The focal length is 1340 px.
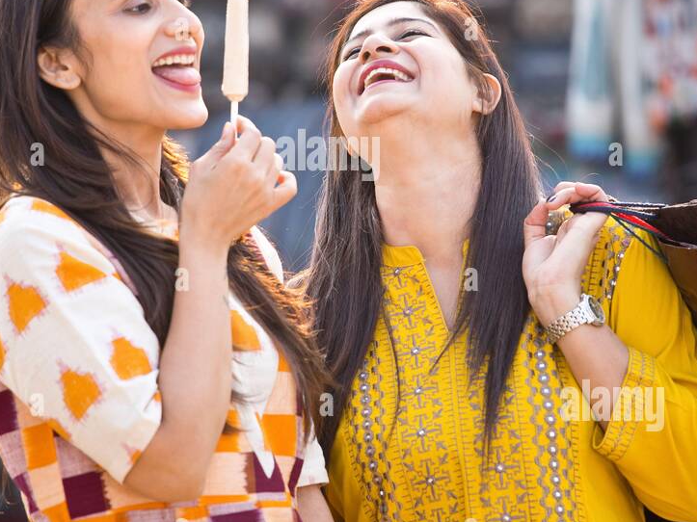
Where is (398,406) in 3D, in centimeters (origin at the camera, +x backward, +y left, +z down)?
(-222, -8, 24)

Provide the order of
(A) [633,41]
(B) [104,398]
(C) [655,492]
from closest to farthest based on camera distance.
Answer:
(B) [104,398] < (C) [655,492] < (A) [633,41]

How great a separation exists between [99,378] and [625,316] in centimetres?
93

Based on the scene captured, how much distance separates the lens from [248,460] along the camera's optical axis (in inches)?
74.1

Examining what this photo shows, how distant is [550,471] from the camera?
214 centimetres

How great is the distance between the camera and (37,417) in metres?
1.79

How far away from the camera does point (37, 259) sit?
174cm

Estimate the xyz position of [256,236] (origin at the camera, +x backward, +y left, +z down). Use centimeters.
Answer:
(-225, 15, -4)

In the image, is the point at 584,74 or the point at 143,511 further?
the point at 584,74

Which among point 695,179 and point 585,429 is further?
point 695,179

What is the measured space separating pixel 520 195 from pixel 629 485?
0.53 meters

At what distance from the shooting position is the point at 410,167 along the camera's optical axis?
2347 mm

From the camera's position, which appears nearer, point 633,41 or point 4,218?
point 4,218

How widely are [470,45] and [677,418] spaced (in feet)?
2.57

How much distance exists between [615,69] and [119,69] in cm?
243

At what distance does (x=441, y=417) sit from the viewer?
7.16ft

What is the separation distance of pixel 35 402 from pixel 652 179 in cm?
275

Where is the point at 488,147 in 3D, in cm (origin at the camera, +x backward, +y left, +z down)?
(-242, -25, -20)

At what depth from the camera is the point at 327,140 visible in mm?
2584

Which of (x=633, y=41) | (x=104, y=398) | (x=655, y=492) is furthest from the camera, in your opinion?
(x=633, y=41)

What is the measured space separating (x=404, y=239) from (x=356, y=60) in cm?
33

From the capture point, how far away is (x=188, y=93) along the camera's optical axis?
1.98m

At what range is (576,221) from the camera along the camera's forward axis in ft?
7.22
